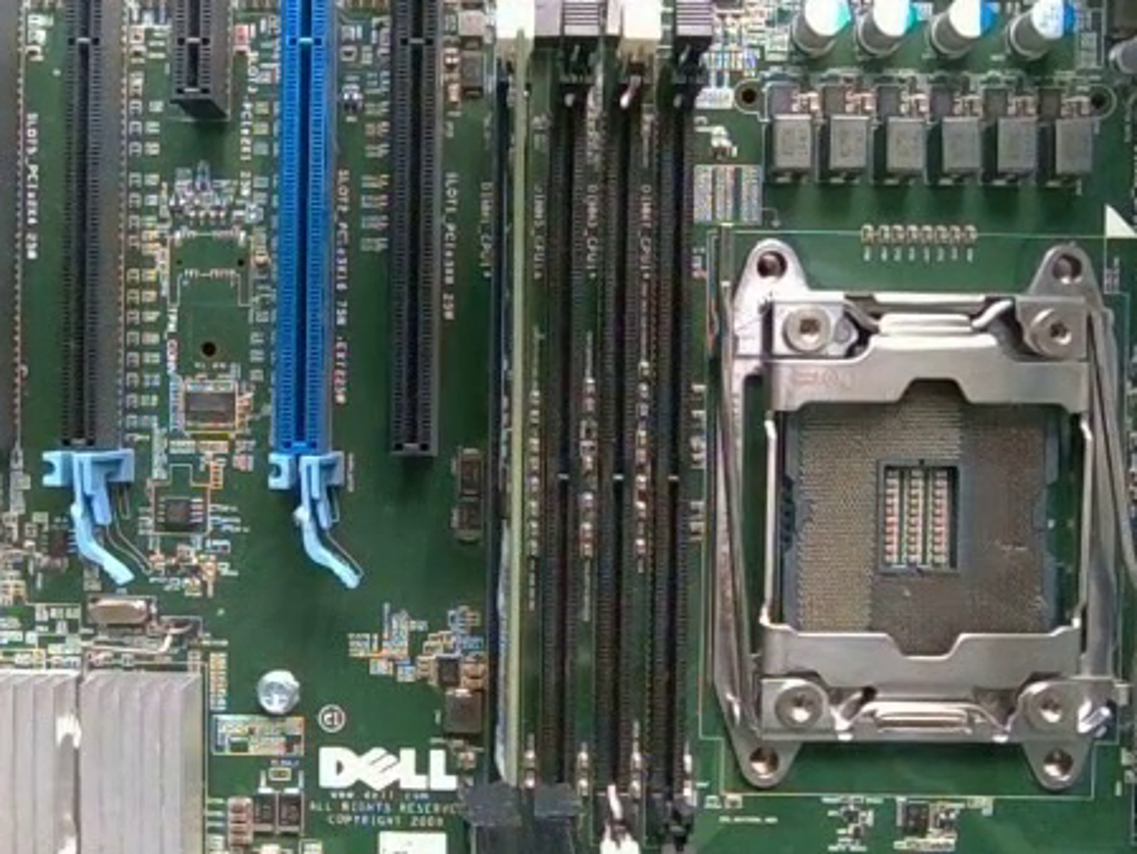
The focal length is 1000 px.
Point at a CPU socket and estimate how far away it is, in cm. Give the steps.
Position in the image: (920, 442)
Edges: (919, 740), (923, 294)
Apparent size = sqrt((923 - 919)^2 + (740 - 294)^2) = 446 px
Actual size: about 8.5 cm
Distance from the camera = focal length * actual size / apparent size = 1000 * 8.5 / 446 = 19.1 cm
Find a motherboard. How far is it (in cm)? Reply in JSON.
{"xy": [376, 318], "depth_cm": 19.5}
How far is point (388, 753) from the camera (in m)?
0.196
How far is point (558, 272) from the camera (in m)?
0.193
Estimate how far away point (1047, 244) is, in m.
0.192
